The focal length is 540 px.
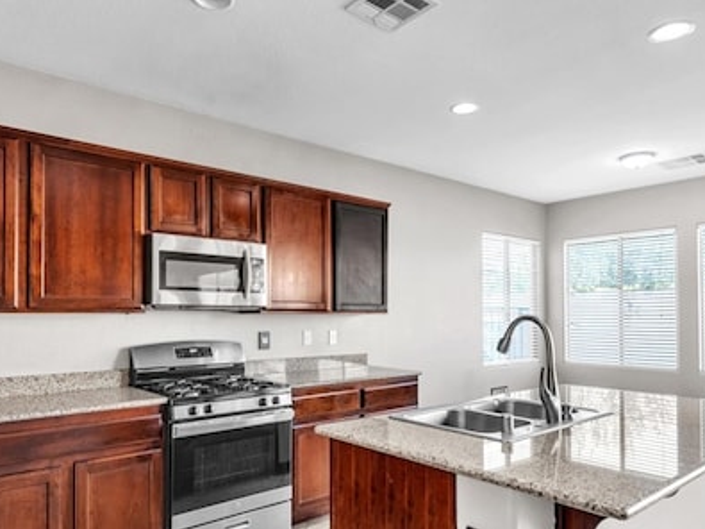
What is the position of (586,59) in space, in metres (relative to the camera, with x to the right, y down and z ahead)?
(1.22, -1.07, 2.98)

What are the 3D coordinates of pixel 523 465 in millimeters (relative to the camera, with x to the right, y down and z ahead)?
(474, 561, 1503)

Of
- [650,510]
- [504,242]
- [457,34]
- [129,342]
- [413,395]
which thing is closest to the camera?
[650,510]

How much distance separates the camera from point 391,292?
4.88m

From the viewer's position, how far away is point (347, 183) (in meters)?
4.61

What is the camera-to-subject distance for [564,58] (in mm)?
2952

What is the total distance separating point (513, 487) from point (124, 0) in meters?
2.38

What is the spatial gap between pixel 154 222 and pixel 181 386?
965mm

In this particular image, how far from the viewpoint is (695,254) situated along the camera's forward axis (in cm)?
553

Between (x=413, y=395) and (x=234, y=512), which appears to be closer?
(x=234, y=512)

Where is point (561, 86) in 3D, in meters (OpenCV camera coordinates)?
(1.23, -1.04, 3.34)

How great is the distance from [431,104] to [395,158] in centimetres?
124

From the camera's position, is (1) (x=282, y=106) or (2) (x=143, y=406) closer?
(2) (x=143, y=406)

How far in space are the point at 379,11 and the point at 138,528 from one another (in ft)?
8.87

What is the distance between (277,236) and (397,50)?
148cm

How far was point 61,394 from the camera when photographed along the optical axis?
2.86m

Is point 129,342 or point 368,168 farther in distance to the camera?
point 368,168

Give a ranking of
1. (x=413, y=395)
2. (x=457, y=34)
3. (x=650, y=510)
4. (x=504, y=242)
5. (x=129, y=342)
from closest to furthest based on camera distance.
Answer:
(x=650, y=510) < (x=457, y=34) < (x=129, y=342) < (x=413, y=395) < (x=504, y=242)

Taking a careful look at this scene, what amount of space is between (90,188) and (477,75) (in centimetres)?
222

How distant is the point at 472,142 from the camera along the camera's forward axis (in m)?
4.35

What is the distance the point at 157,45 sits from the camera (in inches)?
107

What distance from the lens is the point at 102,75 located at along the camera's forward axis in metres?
3.06

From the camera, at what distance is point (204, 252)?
329cm
